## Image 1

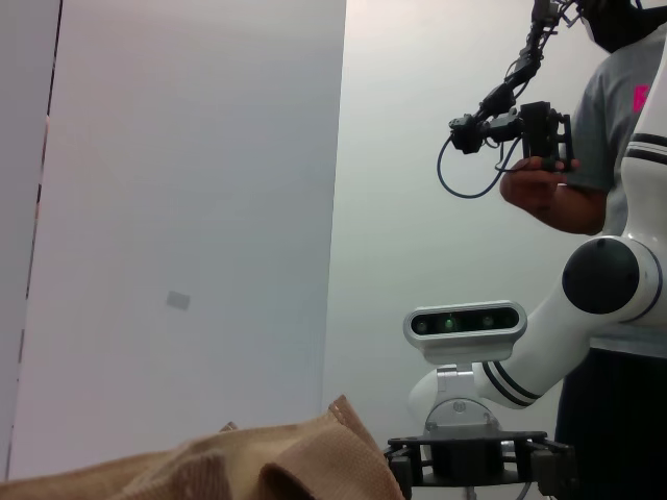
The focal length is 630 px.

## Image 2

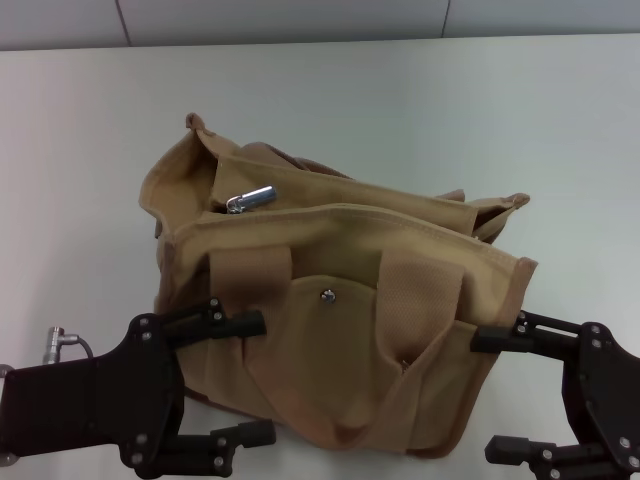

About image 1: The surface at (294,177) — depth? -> 0.940 meters
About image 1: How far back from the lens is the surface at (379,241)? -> 2.103 meters
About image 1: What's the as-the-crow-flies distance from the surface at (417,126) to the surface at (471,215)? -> 0.353 meters
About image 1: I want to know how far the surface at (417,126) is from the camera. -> 2.153 meters
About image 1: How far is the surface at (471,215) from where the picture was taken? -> 2.094 meters
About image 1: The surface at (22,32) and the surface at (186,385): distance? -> 0.558 meters
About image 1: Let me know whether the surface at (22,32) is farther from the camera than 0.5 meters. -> yes
